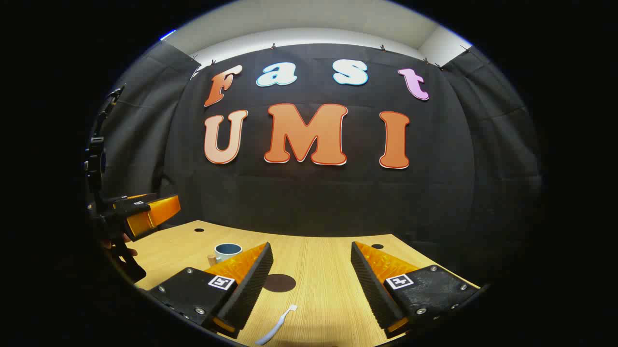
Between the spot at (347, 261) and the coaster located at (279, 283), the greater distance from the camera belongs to the spot at (347, 261).
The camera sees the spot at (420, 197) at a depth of 0.560 metres.
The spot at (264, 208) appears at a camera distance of 0.655 metres.
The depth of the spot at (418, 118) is 0.526 metres.
